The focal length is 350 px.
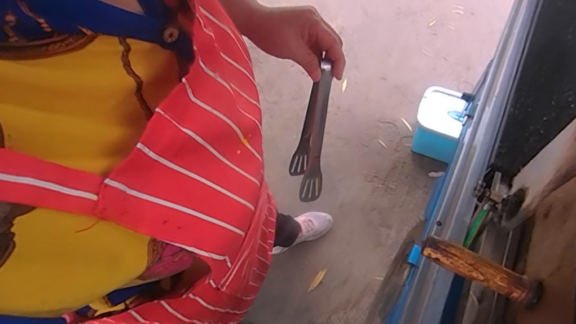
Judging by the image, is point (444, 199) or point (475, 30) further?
point (475, 30)

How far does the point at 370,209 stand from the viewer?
143.1 cm

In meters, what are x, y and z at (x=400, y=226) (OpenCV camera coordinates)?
(0.456, 0.259, 1.366)

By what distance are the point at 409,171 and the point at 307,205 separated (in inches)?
19.28

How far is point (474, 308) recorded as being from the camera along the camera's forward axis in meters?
0.454

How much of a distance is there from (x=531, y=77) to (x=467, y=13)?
1633mm

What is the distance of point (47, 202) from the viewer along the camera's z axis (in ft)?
0.548

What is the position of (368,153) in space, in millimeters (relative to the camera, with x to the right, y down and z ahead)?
(376, -40, 1589)

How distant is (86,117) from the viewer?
0.649ft

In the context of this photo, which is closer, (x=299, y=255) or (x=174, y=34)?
(x=174, y=34)

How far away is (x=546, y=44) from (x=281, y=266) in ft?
3.370

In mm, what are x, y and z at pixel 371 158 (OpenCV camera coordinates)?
(386, -14, 1564)

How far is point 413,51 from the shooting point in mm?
2017

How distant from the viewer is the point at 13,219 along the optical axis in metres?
0.161

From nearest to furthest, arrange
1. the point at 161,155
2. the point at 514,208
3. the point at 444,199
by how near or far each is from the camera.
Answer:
the point at 161,155 → the point at 514,208 → the point at 444,199

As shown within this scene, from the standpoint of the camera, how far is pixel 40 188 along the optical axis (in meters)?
0.165

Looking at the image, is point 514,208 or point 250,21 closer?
point 250,21

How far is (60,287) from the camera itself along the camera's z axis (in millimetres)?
181

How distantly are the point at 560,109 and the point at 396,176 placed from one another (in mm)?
873

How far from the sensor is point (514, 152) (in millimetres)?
590

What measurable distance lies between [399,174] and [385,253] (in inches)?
14.67

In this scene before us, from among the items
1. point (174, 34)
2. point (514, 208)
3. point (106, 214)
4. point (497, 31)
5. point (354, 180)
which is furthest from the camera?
point (497, 31)

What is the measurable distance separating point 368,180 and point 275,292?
62.0cm
